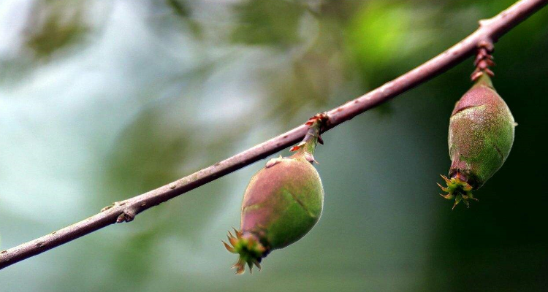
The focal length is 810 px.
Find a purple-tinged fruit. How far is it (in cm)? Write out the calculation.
Position in the image: (279, 203)
Opposite edges: (238, 273), (321, 115)
Size in the image = sqrt((321 - 238)**2 + (273 - 115)**2) = 178 px
Physical size ~ 4.1 cm
Distance from the camera = focal length * physical size / size in the image = 810 * 4.1 / 178 = 18.7 cm
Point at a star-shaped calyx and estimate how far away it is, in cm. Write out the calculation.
Position in the image: (457, 190)
Opposite edges: (440, 175), (477, 200)
Size in the image = sqrt((477 - 440)**2 + (200 - 175)**2) = 45 px
Physical size ~ 1.1 cm
Distance from the camera = focal length * physical size / size in the image = 810 * 1.1 / 45 = 19.8 cm
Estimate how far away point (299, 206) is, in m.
0.187
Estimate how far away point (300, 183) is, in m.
0.191
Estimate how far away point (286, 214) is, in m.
0.184
